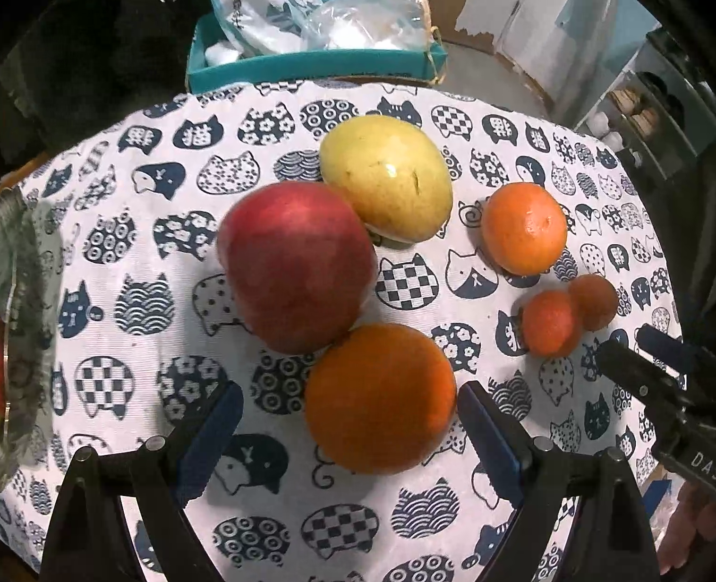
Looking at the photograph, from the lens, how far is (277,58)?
0.813ft

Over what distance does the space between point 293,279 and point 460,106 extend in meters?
0.23

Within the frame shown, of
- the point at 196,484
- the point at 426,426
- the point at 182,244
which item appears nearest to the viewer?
the point at 196,484

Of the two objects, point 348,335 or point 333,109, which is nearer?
point 348,335

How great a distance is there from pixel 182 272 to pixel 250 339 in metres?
0.05

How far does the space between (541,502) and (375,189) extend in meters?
0.13

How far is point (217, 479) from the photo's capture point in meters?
0.11

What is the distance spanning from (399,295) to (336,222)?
0.08 metres

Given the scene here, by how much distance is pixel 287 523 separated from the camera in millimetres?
110

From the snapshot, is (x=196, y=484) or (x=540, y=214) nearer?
(x=196, y=484)

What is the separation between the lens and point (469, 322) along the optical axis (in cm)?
17.1

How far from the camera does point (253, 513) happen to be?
10.8 cm

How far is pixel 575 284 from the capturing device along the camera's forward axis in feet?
0.57

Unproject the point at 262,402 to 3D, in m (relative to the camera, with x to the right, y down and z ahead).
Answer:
(-0.047, 0.055, 0.132)

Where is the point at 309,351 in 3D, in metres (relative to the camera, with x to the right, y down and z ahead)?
(-0.019, 0.024, 0.111)

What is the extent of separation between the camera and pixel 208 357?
130 mm

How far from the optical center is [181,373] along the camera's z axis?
0.12 metres

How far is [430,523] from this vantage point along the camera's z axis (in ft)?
0.39

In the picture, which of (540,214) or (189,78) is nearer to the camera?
(540,214)

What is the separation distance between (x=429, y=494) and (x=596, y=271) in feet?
0.80

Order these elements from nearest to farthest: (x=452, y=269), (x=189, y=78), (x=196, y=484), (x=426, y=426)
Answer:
1. (x=196, y=484)
2. (x=426, y=426)
3. (x=452, y=269)
4. (x=189, y=78)

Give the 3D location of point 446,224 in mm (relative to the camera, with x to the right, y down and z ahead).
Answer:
(61, -46, 190)

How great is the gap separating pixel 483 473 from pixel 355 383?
0.373ft
